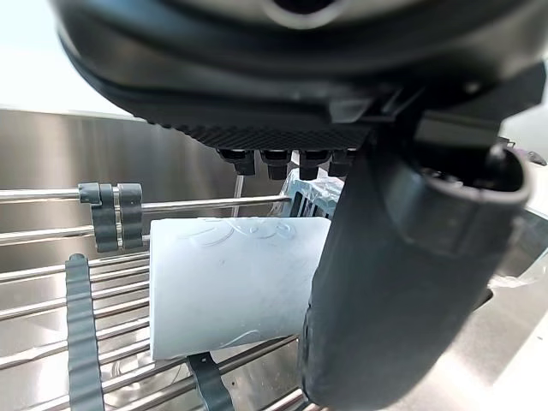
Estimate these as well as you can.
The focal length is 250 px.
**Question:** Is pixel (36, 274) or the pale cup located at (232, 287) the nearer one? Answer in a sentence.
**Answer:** Between the pale cup located at (232, 287) and pixel (36, 274), the nearer to the camera turns out to be the pale cup located at (232, 287).

